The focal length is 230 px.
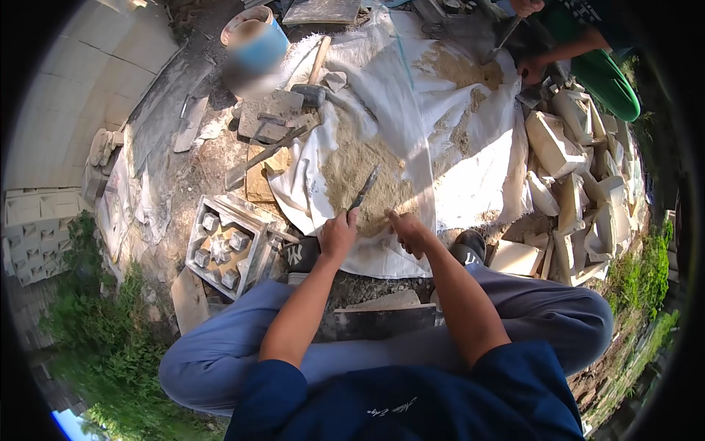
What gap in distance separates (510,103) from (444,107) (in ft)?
0.769

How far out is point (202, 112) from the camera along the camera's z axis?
65.9 cm

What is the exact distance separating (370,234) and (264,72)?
61.5 centimetres

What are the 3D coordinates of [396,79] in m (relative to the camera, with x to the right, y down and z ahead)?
(0.147, -0.444, 0.559)

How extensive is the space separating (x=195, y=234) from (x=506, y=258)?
0.942 m

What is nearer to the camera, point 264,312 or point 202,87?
point 264,312

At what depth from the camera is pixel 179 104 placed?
692 millimetres

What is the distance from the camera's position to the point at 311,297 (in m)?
0.430

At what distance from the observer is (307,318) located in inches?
16.04

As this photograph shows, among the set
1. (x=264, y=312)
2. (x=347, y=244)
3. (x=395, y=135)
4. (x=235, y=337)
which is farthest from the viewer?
(x=395, y=135)

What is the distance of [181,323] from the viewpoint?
0.623 metres

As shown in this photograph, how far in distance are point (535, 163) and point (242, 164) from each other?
928 mm

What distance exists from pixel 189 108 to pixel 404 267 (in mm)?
1015

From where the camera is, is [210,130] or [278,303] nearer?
[278,303]

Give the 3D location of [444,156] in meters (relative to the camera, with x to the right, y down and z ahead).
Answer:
(0.275, -0.204, 0.583)

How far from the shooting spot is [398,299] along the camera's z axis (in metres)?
0.574

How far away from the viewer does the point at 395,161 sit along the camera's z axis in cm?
60.9

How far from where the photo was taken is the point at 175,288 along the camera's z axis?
711mm

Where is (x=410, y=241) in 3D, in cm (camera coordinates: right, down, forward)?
(14.4, 3.2, 50.9)

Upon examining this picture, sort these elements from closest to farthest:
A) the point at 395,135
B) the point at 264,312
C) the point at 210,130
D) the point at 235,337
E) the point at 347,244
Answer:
the point at 235,337
the point at 264,312
the point at 347,244
the point at 395,135
the point at 210,130

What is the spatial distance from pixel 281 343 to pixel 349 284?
32.1 centimetres

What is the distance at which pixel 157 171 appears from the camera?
72.5 cm
